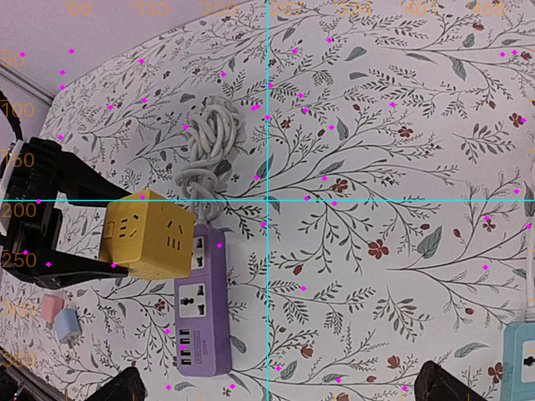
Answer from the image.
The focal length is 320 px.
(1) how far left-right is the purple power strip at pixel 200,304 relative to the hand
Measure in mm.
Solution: 75 millimeters to the left
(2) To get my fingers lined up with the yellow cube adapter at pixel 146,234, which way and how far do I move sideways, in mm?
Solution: 97 millimeters to the left
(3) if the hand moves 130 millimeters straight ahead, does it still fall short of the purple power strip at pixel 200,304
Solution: yes
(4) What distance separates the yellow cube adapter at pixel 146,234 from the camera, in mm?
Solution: 226 millimeters
